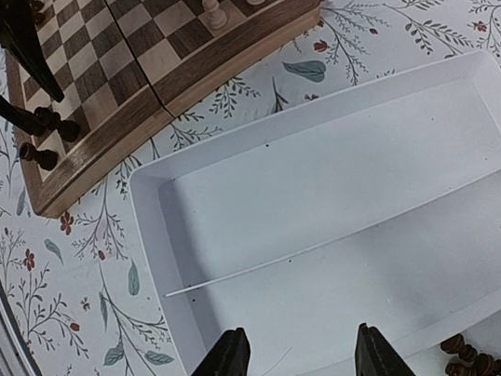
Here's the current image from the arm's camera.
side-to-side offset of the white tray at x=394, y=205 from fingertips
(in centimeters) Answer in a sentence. Seen from the wrist camera, the white tray at x=394, y=205 is offset from the fingertips by 6.4 centimeters to the right.
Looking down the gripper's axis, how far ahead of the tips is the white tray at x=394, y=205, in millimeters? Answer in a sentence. The approach depth from the fingertips to the white tray at x=394, y=205 is about 114 millimeters.
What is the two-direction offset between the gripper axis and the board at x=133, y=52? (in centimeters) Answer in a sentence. The in-plane displacement from the gripper axis to the board at x=133, y=52 amounts to 13.1 centimeters to the left and 8.7 centimeters up.
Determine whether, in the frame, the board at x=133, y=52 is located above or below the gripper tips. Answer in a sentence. The board at x=133, y=52 appears above the gripper tips in the frame.
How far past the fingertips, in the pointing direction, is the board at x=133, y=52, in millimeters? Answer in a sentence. The gripper's remaining advance to be level with the board at x=133, y=52 is 180 millimeters.
